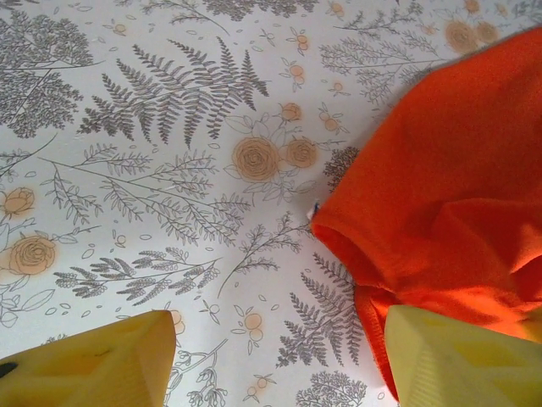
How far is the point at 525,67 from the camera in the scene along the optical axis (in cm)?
35.6

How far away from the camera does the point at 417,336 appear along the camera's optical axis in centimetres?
7.3

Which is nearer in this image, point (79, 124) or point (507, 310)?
point (507, 310)

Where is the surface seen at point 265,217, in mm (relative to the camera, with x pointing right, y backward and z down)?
(-7, -267, 11)

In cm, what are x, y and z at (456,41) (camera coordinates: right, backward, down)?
(20.8, -37.1, -18.5)

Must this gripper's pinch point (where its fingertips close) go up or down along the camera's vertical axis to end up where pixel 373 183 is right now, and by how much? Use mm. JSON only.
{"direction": "up", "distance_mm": 50}

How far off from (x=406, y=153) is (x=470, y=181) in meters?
0.06

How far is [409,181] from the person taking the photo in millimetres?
283

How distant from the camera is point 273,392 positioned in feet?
0.78

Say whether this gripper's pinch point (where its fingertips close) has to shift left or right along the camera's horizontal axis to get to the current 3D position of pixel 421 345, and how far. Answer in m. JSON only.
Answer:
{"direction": "right", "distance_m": 0.030}

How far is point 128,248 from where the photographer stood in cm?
23.7

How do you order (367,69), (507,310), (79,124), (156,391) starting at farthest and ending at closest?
(367,69), (79,124), (507,310), (156,391)

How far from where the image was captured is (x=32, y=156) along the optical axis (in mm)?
236

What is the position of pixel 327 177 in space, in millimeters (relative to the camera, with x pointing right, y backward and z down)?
(47, -289, -23)

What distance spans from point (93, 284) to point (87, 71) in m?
0.17

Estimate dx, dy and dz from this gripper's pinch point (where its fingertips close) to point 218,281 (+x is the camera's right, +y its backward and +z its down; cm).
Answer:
(-4.3, -15.3, 2.3)

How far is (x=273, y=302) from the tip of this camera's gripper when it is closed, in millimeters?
164

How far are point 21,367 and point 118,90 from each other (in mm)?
246

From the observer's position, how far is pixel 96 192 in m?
0.24

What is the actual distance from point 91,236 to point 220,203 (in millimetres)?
95

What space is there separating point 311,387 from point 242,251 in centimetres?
11.4

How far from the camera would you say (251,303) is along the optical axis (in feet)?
0.81

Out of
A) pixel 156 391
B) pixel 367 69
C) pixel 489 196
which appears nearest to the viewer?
pixel 156 391

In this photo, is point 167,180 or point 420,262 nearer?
point 420,262

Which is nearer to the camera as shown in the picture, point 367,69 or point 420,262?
point 420,262

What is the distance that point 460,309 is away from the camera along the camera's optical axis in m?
0.23

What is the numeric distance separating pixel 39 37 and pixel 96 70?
0.160ft
